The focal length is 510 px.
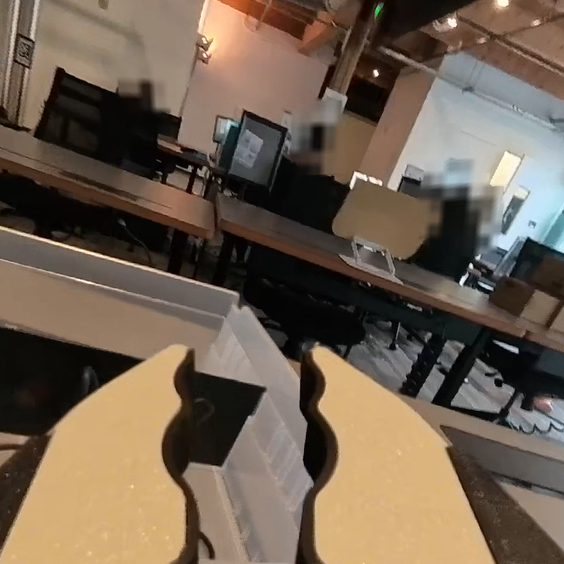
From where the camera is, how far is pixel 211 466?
36.2 cm

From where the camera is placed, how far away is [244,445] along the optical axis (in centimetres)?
34.9

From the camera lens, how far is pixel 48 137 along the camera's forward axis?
2.769 m

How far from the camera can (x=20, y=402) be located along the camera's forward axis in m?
0.303

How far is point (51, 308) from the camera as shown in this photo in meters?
0.422

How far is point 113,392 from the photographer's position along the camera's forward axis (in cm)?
10.1

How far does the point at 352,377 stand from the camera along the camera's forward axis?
0.114 m
